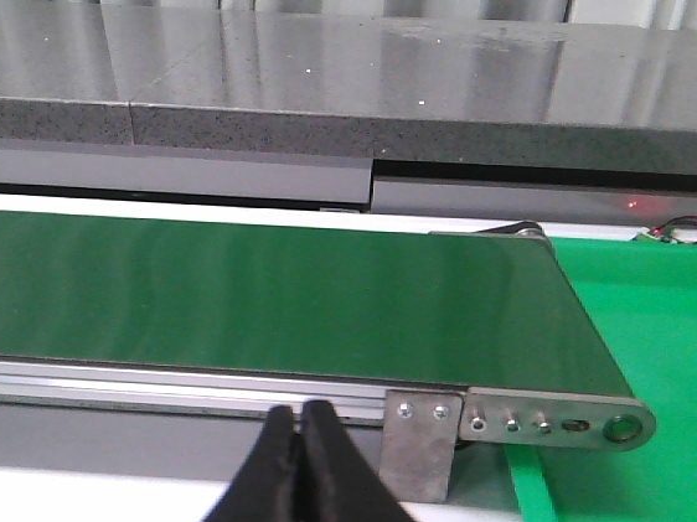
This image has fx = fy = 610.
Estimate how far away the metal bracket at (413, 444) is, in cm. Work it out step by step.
Real size ≈ 3.2 cm
Endpoints: (383, 442), (453, 448)
Size in the image = √((453 - 383)² + (448 - 442)²) = 70 px
Depth = focal length · real size / size in the image = 610 · 3.2 / 70 = 27.9 cm
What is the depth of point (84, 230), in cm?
39.1
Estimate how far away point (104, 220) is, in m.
0.40
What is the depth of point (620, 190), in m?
0.57
